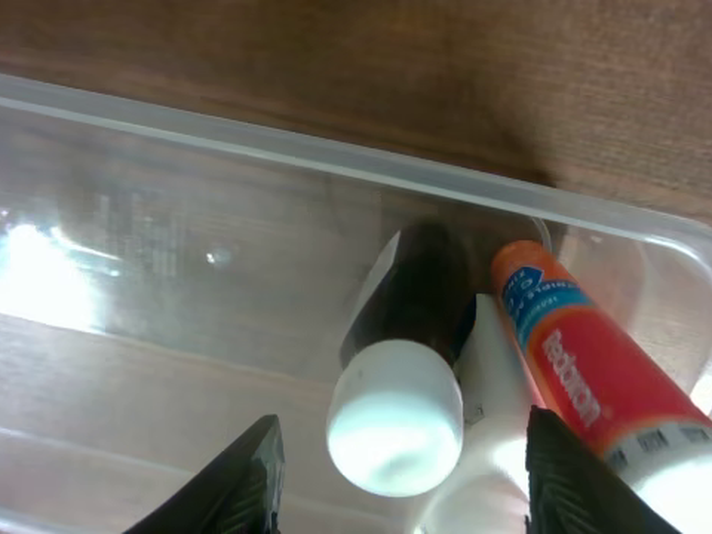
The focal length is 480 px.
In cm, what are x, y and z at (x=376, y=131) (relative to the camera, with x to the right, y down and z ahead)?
(0.8, -5.6, 19.7)

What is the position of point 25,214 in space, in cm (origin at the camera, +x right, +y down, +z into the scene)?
(-15.4, -2.5, 23.4)

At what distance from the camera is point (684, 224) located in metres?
0.188

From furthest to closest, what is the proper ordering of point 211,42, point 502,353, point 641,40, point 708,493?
1. point 211,42
2. point 641,40
3. point 502,353
4. point 708,493

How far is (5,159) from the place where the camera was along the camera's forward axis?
0.227m

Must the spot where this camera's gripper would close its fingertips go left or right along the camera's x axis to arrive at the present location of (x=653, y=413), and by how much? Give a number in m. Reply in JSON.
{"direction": "right", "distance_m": 0.045}

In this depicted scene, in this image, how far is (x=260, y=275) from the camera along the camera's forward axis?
0.224 metres

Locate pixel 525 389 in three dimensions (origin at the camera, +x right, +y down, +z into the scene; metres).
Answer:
(0.045, 0.033, 0.126)

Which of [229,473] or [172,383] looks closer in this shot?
[229,473]

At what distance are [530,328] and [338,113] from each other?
117 millimetres

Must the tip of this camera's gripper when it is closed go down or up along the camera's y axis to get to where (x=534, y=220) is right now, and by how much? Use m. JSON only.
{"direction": "up", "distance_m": 0.054}

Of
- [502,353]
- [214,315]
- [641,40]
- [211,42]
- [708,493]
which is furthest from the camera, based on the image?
[214,315]

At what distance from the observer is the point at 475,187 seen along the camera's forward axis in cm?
19.7

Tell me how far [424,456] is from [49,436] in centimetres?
26.1

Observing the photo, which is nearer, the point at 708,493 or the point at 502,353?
the point at 708,493

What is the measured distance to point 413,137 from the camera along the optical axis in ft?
0.641

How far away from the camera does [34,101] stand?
0.708ft

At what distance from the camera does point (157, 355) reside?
24.7 centimetres

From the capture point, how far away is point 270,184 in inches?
8.27

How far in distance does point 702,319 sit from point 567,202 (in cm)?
8.0

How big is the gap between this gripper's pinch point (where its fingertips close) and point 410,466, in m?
0.012

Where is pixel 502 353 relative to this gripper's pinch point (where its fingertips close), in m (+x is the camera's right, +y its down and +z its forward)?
(0.038, -0.009, 0.046)

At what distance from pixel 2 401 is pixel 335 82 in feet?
0.818

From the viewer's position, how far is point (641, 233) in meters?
0.191

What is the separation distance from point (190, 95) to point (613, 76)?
170 millimetres

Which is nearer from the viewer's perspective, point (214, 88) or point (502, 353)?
point (502, 353)

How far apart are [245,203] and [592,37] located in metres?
0.154
